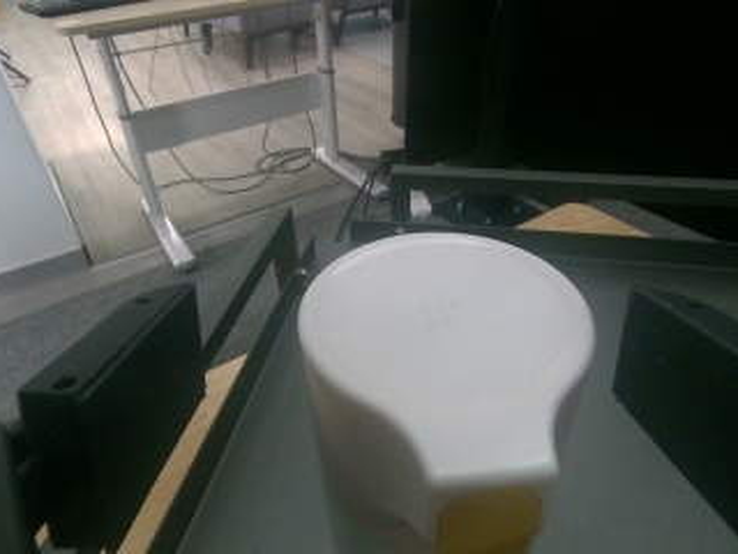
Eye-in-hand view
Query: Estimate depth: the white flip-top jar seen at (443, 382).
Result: approx. 0.083 metres
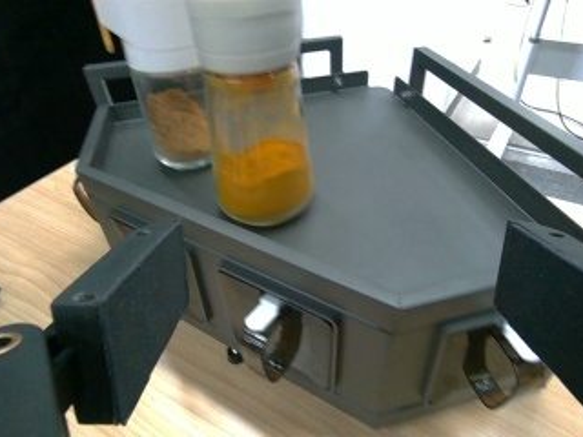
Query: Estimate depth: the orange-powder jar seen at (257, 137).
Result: approx. 0.220 metres
